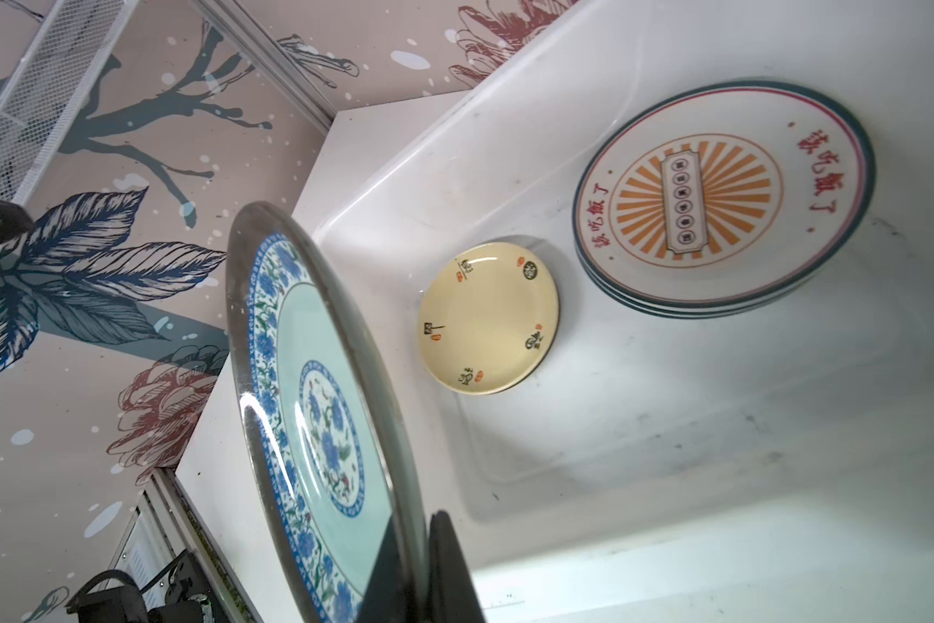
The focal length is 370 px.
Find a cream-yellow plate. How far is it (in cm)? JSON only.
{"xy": [488, 322], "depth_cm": 37.8}
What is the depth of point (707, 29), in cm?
27.6
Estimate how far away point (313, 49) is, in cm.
61.8
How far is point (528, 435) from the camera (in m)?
0.330
